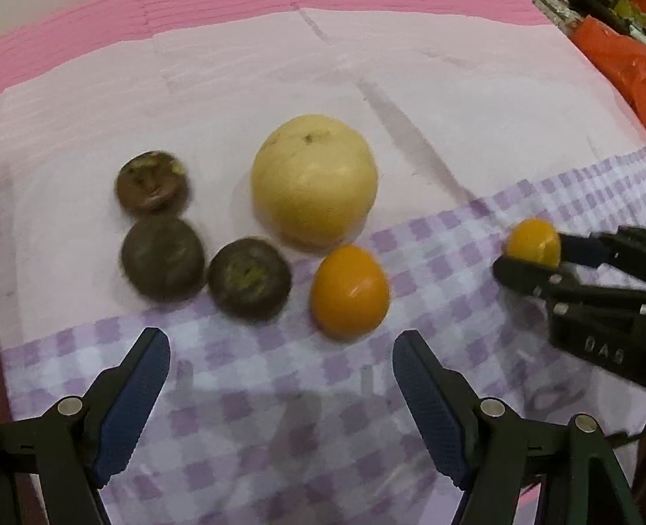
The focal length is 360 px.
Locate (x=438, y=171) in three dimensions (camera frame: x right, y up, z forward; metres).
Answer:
(0.074, 0.056, 0.214)

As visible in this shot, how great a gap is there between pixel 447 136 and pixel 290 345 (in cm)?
18.0

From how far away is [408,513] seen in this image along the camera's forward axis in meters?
0.140

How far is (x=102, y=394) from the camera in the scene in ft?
0.235

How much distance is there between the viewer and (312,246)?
0.185m

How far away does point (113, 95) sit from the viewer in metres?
0.207

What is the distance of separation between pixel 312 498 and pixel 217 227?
14.2 cm

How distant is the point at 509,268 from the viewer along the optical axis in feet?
0.602

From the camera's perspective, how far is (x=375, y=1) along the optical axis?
31.6cm

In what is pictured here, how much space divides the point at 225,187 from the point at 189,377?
0.339 feet

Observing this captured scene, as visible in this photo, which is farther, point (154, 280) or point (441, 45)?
point (441, 45)

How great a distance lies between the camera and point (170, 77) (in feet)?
0.724

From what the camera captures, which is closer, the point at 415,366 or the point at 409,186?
the point at 415,366

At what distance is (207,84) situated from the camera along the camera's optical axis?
8.74 inches

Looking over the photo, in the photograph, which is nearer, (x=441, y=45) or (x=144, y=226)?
(x=144, y=226)

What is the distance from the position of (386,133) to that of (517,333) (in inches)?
5.91

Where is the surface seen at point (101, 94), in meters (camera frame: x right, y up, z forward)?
(-0.161, 0.123, 0.206)
